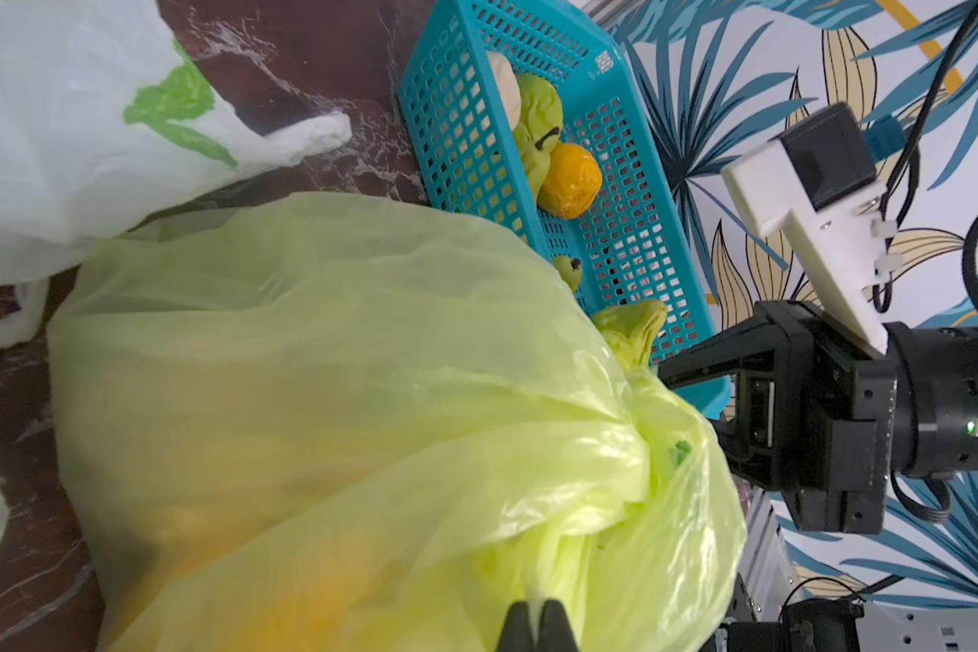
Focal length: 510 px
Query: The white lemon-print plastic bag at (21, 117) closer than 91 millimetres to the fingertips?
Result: No
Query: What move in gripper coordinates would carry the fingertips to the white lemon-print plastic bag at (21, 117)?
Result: Left by 136 millimetres, up by 75 millimetres and forward by 82 millimetres
